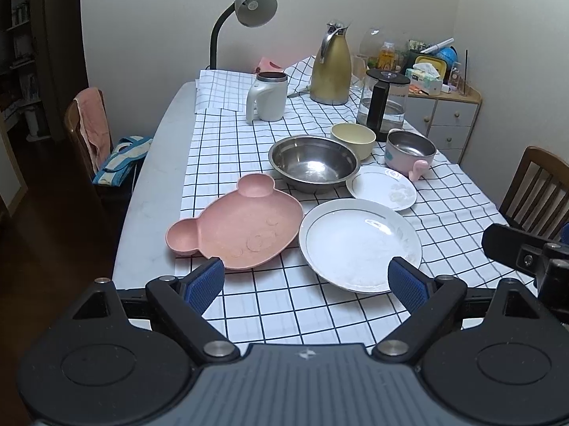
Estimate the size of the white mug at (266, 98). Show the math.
Physical size ~ 14.5 cm
Edge pixels: (265, 121), (268, 71)
Size in the image = sqrt((268 - 265)**2 + (121 - 71)**2) = 50 px
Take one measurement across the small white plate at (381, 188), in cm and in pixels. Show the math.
Physical size ~ 14.6 cm
Edge pixels: (354, 177), (417, 198)
Size in the image = sqrt((417 - 354)**2 + (198 - 177)**2) = 66 px
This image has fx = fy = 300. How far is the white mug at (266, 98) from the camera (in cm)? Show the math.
Depth = focal length * physical size / size in the image = 300 * 14.5 / 50 = 87.0 cm
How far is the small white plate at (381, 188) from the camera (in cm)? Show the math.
Depth = focal length * physical size / size in the image = 300 * 14.6 / 66 = 66.4 cm
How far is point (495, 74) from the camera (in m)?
1.129
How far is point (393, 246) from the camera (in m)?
0.494
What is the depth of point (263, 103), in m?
0.815
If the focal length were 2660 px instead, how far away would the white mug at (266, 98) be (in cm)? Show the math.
Depth = focal length * physical size / size in the image = 2660 * 14.5 / 50 = 771.4 cm
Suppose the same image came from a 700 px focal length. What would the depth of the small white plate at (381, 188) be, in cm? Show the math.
Depth = focal length * physical size / size in the image = 700 * 14.6 / 66 = 154.8 cm
